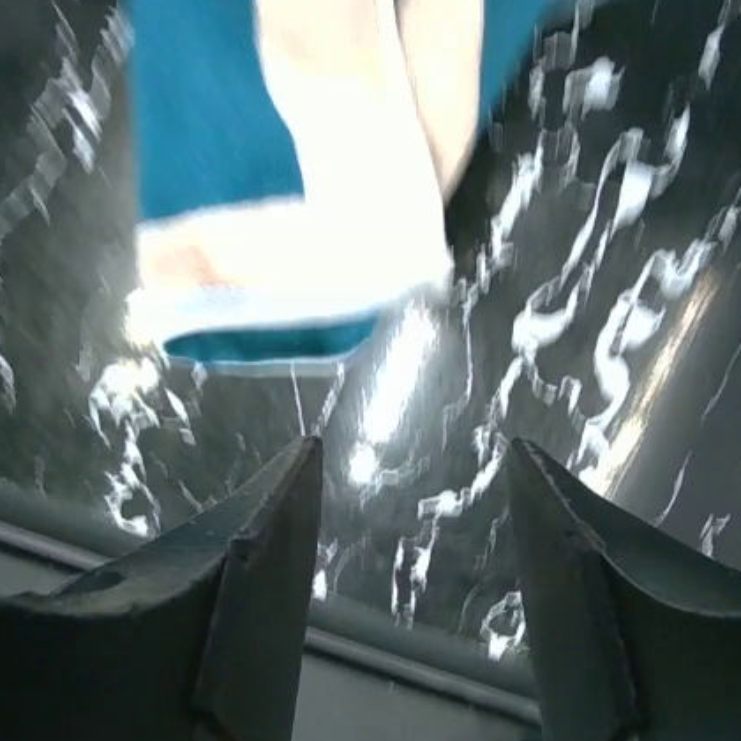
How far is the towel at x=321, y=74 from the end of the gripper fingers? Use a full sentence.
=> The straight-line distance between the gripper tips and the towel at x=321, y=74 is 163 millimetres.
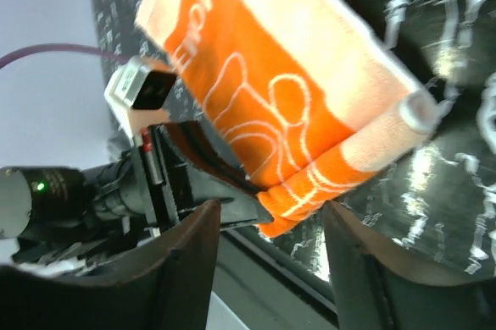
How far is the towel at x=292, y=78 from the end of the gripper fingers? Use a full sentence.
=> The straight-line distance between the gripper tips and the towel at x=292, y=78 is 141 millimetres.
